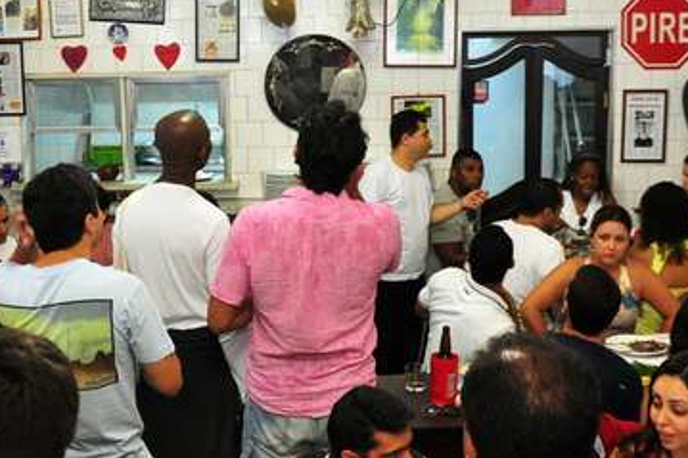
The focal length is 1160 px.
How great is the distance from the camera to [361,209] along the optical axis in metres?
4.07

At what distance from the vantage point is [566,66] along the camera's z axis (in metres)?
8.41

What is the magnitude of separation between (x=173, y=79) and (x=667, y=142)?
352cm

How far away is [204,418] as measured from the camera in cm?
454

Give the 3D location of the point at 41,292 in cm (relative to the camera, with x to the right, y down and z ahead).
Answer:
(-88, 19, 334)

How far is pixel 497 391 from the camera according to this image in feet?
6.74

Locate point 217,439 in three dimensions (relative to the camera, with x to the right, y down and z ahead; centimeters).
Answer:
(-49, 82, 454)

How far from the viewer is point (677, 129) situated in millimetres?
8416

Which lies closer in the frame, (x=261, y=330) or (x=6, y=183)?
(x=261, y=330)

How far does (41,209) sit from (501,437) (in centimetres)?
182

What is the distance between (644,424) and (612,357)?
0.42 metres

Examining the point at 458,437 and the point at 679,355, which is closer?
the point at 679,355

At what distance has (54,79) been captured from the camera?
8.11m

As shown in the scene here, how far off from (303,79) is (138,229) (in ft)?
13.1

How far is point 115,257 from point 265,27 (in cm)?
400

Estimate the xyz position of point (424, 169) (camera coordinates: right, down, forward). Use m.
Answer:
(0.51, -0.39, 7.60)

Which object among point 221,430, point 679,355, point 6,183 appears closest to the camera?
point 679,355

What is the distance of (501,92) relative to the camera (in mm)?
8442

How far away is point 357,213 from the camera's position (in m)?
4.05

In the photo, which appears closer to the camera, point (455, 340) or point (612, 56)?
point (455, 340)

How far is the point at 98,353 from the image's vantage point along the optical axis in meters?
3.37

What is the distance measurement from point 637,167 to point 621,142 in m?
0.21

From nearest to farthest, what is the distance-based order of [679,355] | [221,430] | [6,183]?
[679,355], [221,430], [6,183]
